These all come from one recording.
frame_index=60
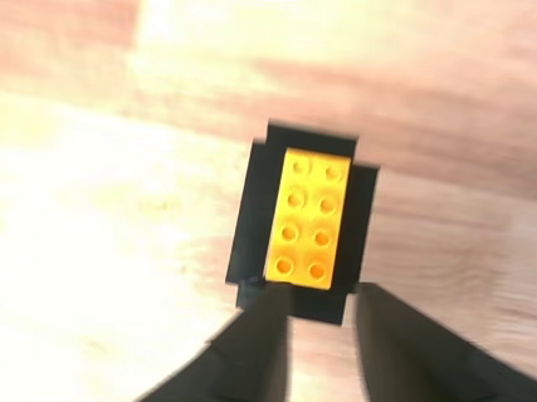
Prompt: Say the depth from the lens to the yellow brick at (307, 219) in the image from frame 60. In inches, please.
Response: 9.8 inches

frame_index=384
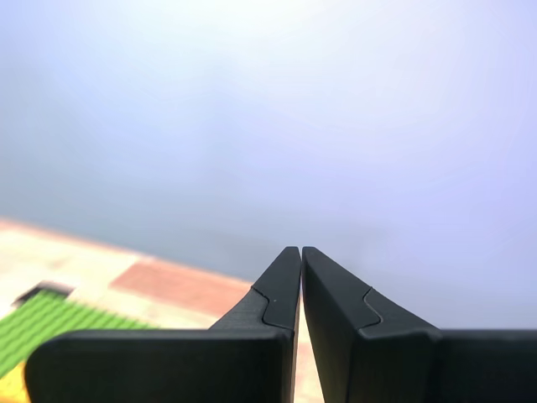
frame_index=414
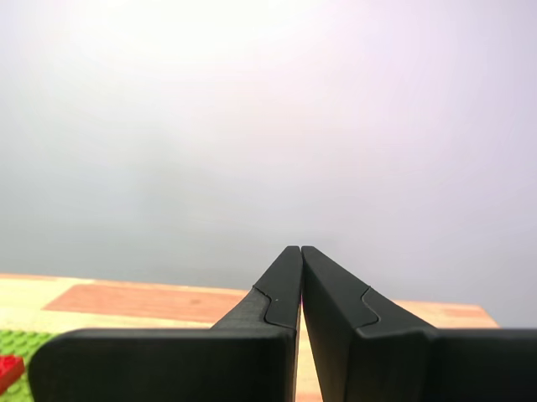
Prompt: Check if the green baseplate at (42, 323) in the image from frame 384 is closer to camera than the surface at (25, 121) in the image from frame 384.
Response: yes

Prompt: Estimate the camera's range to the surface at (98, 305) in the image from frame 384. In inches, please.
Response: 18.6 inches

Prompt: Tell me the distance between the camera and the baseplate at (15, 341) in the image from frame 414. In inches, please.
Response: 15.6 inches

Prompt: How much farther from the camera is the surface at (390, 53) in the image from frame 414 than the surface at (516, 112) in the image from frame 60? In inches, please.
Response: 24.7 inches

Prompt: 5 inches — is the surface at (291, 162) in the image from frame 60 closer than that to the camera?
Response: no

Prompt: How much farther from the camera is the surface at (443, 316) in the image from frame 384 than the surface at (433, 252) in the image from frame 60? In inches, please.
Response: 31.0 inches

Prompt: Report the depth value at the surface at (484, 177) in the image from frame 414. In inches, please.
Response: 37.6 inches

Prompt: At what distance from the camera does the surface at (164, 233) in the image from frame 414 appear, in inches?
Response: 43.0 inches

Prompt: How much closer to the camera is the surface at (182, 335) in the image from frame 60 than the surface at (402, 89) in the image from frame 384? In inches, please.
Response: 23.4 inches

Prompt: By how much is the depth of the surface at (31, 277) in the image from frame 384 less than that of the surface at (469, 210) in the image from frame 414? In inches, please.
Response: 18.5 inches

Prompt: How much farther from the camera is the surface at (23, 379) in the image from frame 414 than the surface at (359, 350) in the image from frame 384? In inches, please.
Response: 11.1 inches

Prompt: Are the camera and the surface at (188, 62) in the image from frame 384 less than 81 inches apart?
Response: yes

